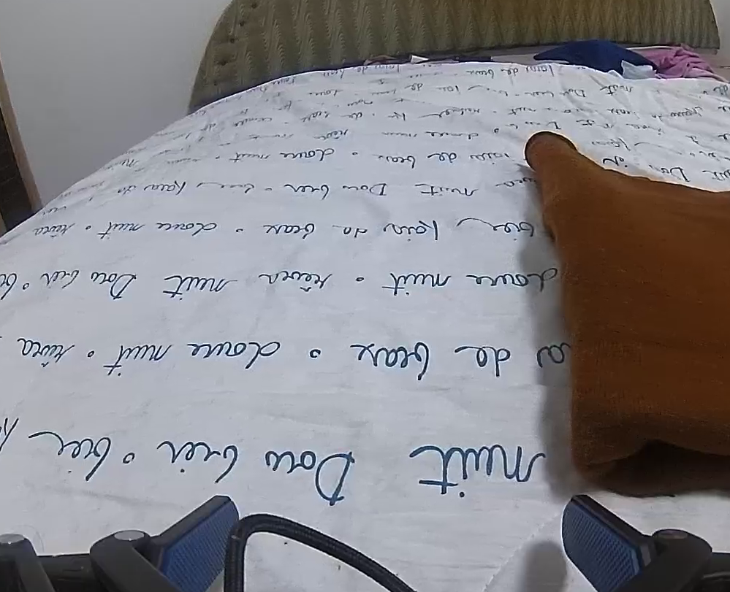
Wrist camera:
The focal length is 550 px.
Question: Distance, point (166, 306) to the brown knitted garment at (723, 331)?
Answer: 285 millimeters.

Question: From the camera, how far is point (321, 528)?
Answer: 170 millimeters.

Question: Which is farther away in this picture, the brown knitted garment at (723, 331) or point (431, 343)?
Answer: Point (431, 343).

Question: Camera distance of the white bedspread at (190, 339)?
Answer: 272 millimeters.

